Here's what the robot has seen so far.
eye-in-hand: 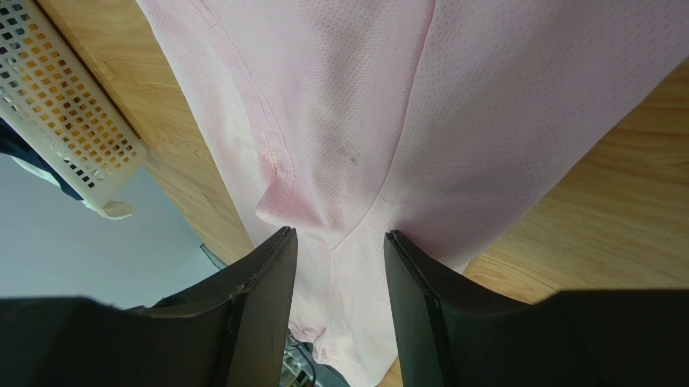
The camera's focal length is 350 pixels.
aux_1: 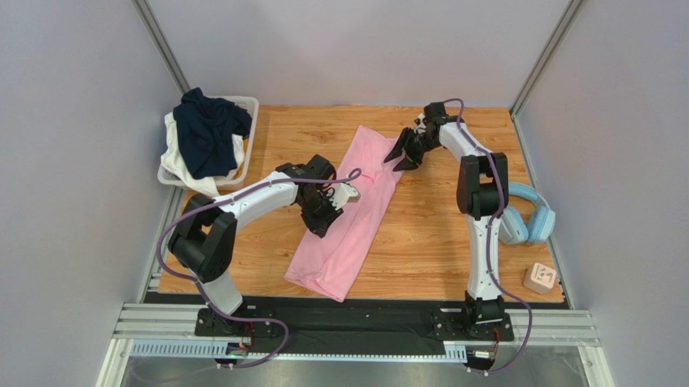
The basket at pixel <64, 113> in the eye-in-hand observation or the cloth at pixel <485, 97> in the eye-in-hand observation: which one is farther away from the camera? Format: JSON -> {"value": "basket"}
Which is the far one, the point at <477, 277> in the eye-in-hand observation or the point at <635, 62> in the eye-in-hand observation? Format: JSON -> {"value": "point at <477, 277> in the eye-in-hand observation"}
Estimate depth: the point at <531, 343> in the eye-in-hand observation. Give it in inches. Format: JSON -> {"value_in": 1.5}
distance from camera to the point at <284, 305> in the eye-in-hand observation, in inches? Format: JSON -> {"value_in": 4.7}
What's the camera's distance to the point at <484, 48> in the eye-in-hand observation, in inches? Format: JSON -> {"value_in": 3.3}
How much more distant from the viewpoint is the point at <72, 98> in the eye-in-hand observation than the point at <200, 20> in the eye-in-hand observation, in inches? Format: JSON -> {"value_in": 10.5}
